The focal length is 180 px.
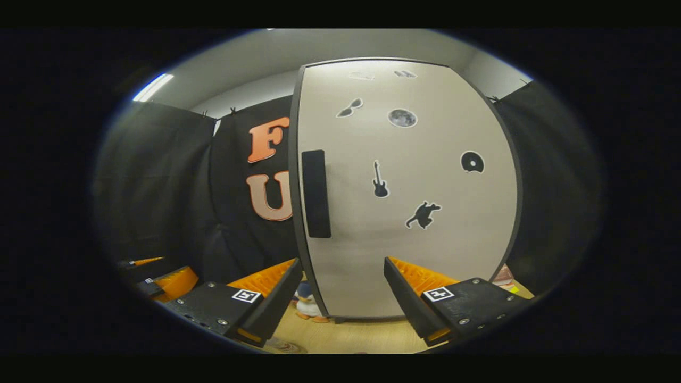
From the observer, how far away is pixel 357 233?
0.842 ft

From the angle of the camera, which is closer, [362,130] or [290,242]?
[362,130]

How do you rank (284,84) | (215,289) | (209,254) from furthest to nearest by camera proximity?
(284,84), (209,254), (215,289)

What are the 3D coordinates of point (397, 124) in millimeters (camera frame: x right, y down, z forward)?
(94, -136, 249)

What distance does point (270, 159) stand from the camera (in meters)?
0.820

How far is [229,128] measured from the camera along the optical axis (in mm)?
814

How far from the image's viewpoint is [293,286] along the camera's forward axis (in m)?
0.110

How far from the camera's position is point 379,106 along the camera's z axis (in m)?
0.258

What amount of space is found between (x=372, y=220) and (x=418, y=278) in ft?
0.521

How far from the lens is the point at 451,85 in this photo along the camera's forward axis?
0.725 feet

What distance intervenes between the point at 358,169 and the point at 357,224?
0.320 ft

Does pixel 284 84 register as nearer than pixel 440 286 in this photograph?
No

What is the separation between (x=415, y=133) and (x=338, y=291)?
343 mm

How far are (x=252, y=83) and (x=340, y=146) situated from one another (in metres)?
1.527

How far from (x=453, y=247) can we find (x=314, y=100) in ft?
1.318

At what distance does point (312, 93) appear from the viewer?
290mm

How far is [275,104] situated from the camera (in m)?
0.814

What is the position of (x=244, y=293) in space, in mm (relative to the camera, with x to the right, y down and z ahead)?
(-52, 60, 65)

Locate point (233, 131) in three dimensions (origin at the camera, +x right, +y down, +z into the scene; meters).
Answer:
(-0.660, -0.449, 0.814)

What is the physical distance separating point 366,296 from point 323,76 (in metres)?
0.523

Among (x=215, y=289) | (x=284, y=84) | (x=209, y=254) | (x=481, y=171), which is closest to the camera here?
(x=215, y=289)

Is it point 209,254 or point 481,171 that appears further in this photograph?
point 209,254

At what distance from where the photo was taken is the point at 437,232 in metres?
0.232
